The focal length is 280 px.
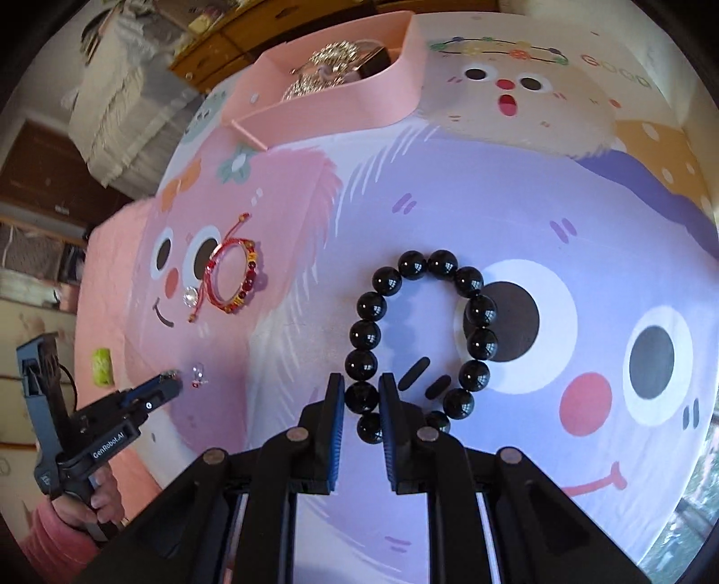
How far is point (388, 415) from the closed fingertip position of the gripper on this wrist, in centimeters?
4.6

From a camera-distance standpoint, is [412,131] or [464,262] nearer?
[464,262]

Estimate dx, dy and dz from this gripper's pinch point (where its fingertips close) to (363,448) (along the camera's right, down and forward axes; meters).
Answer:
(0.001, 0.043, 0.014)

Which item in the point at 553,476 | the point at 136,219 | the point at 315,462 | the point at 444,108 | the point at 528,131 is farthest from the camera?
the point at 136,219

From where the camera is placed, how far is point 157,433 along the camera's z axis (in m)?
0.246

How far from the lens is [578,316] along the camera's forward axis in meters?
0.107

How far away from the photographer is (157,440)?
245 millimetres

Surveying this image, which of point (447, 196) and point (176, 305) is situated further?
point (176, 305)

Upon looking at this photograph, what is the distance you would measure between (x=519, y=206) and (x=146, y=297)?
40.4cm

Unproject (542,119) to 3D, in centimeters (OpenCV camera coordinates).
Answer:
(12.2, -12.8, 12.0)

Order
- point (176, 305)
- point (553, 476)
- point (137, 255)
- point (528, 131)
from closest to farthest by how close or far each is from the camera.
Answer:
point (553, 476) < point (528, 131) < point (176, 305) < point (137, 255)

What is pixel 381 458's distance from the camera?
0.139 metres

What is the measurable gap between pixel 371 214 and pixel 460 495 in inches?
5.97

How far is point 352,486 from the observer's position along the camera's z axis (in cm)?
14.2

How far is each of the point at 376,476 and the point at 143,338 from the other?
0.329 meters

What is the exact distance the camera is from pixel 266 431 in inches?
6.79

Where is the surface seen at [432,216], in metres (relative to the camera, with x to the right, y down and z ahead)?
(0.040, -0.052, 0.145)

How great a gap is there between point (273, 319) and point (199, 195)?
0.658ft

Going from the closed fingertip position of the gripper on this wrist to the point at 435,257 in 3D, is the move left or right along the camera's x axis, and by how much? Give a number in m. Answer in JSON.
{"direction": "right", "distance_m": 0.037}

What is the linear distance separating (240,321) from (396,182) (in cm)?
14.8

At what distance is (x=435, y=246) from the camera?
143 mm

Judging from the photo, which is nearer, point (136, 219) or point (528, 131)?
point (528, 131)

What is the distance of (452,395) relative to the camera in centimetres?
11.8

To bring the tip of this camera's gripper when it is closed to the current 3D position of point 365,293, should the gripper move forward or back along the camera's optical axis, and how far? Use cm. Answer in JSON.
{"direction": "forward", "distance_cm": 2.7}

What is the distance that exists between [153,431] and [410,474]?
0.355 meters

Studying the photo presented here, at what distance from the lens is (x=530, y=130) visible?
124 millimetres

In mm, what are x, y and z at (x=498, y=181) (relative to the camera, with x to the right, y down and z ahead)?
(79, -74, 131)
